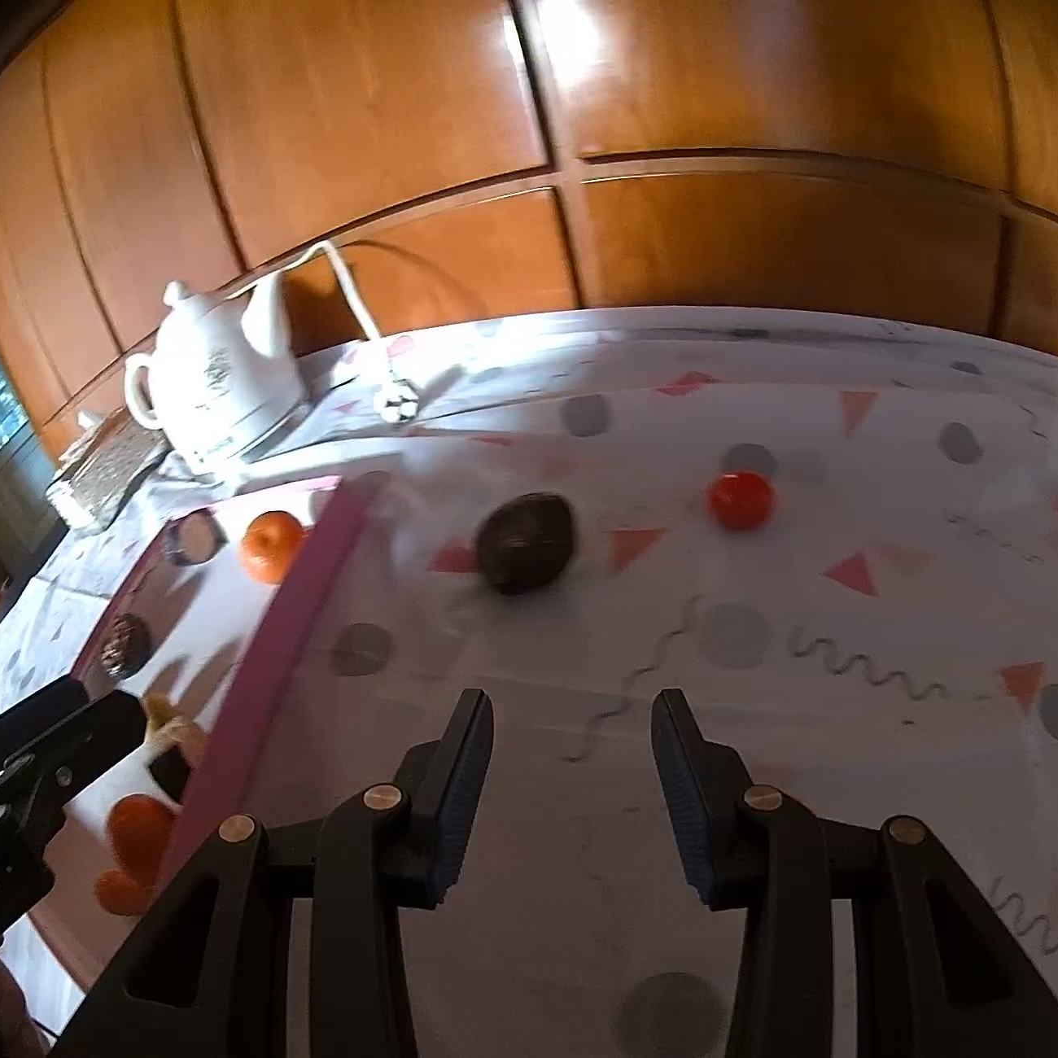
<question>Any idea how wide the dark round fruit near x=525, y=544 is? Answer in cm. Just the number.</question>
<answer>4.5</answer>
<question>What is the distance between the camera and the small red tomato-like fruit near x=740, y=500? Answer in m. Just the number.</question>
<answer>0.215</answer>
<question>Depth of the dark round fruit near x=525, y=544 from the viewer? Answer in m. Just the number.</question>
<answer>0.204</answer>
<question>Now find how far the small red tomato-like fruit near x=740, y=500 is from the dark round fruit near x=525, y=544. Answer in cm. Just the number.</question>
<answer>9.8</answer>
